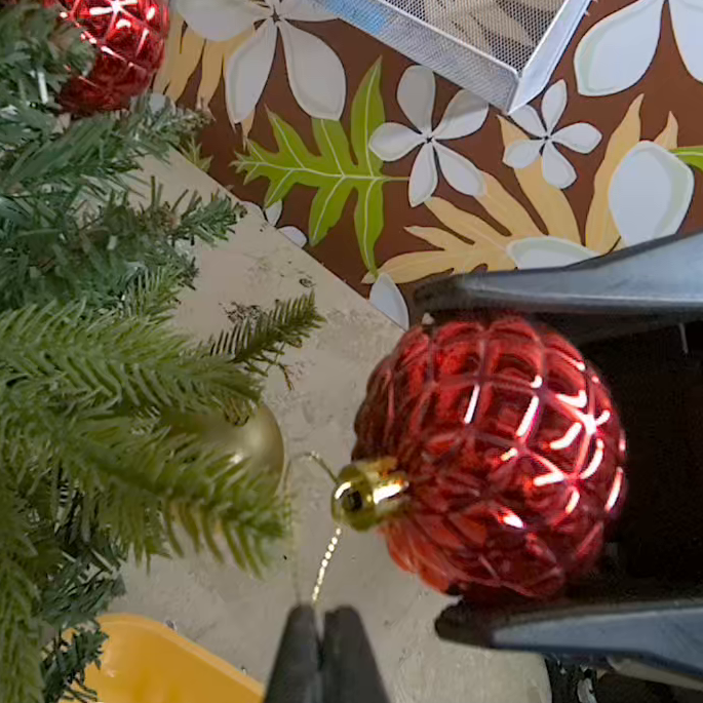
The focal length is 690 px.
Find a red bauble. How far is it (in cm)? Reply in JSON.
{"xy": [485, 474], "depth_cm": 11.9}
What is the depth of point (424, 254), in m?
0.822
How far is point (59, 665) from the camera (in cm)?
22.3
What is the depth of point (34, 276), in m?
0.197
